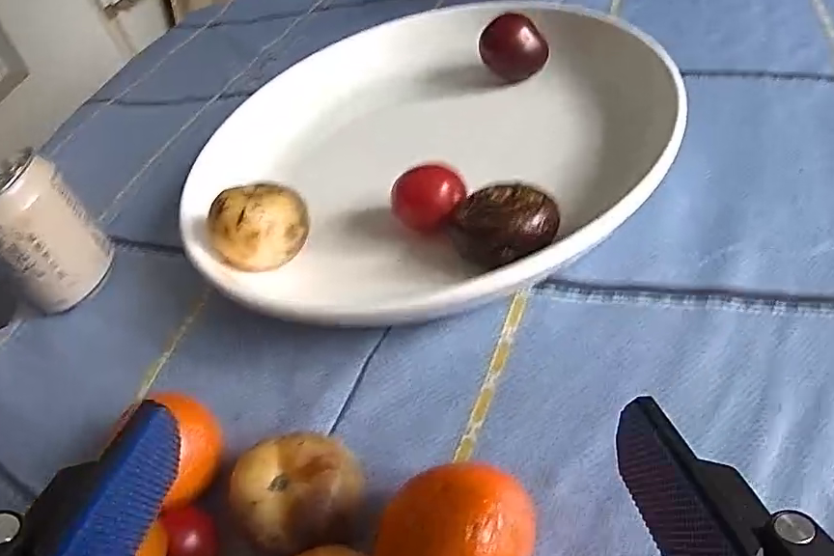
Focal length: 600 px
Question: Suppose the picture is drawn on a screen starting at its bottom row. Which shows up first, the large orange at (456, 539) or the dark red plum?
Answer: the large orange

Question: If a photographer sorted just the yellow fruit at (258, 225) and the large orange at (456, 539) into near and far layers, would the yellow fruit at (258, 225) go in the background or the foreground?
Answer: the background

Question: Interpolating halfway from the dark brown fruit at (506, 223) toward the yellow fruit at (258, 225), is the new point to the right or left of where you started?
Answer: left

Question: If the gripper traveled in a straight line from the camera to each object, which trip would be shorter, the large orange at (456, 539) or the yellow fruit at (258, 225)?
Answer: the large orange

Question: If someone blew on the yellow fruit at (258, 225) from the side facing the middle of the photo, which way would it drift in the image, left or right?
Answer: left

